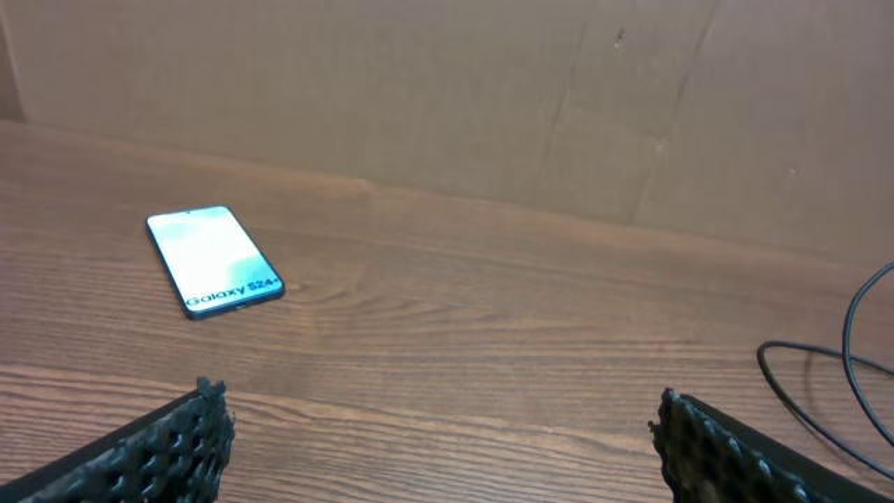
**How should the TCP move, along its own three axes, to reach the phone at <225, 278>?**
Left: 7.1 in, down: 4.3 in, forward: 9.9 in.

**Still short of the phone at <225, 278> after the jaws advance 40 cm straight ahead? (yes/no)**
No.

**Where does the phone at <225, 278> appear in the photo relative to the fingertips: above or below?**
Above.

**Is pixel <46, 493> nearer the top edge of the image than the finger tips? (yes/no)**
No.

